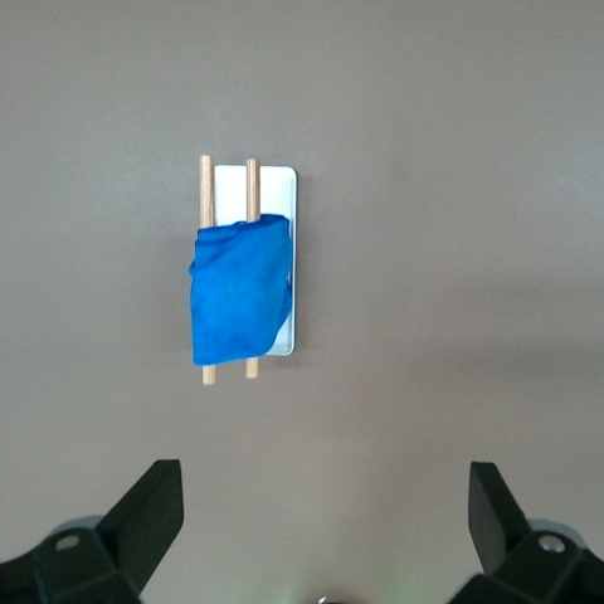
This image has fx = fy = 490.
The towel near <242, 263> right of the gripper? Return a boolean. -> False
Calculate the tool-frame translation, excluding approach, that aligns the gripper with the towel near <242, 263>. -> Left by 11.0 cm and up by 7.7 cm.
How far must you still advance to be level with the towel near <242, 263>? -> 35.6 cm.
